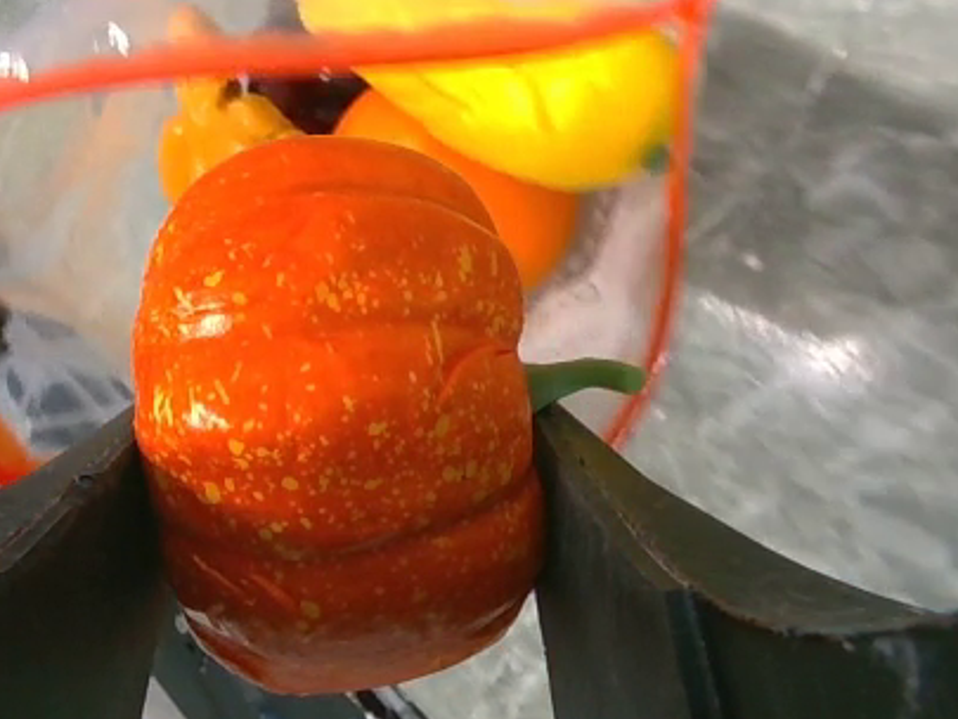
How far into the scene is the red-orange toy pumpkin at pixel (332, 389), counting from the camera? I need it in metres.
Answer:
0.105 metres from the camera.
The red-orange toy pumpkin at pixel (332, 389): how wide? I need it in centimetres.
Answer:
About 5.1 centimetres.
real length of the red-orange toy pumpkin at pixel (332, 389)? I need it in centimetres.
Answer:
It comes to about 7.4 centimetres.
